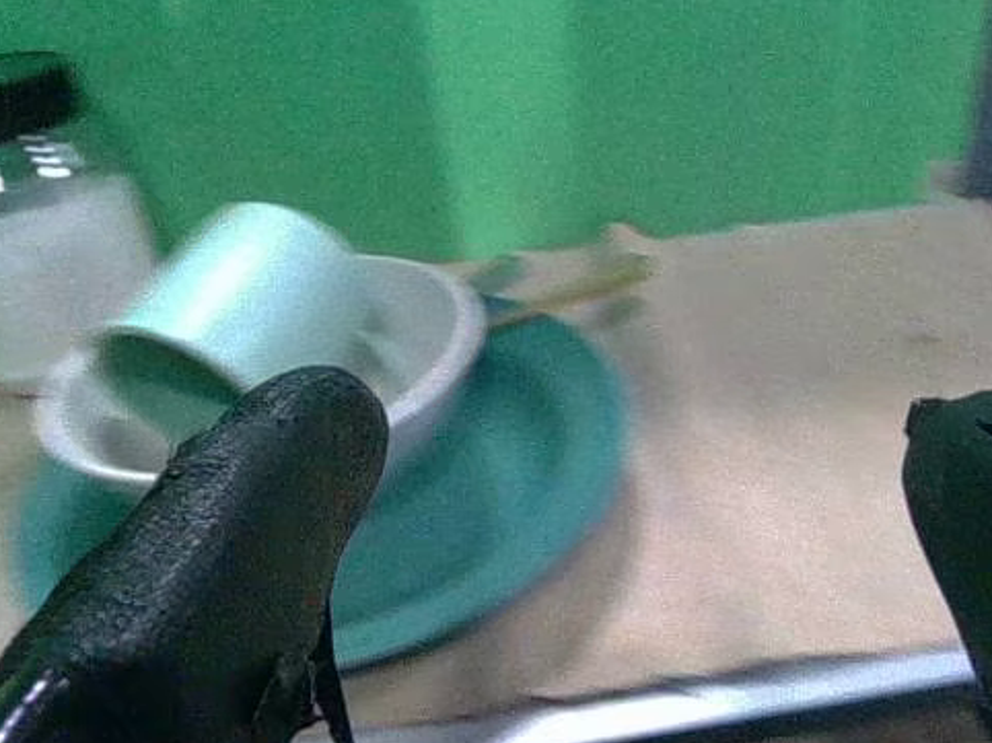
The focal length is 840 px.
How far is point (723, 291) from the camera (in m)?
0.469
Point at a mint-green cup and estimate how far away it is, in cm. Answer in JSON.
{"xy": [260, 299], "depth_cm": 30.5}
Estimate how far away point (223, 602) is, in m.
0.065
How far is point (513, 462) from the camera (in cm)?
34.3
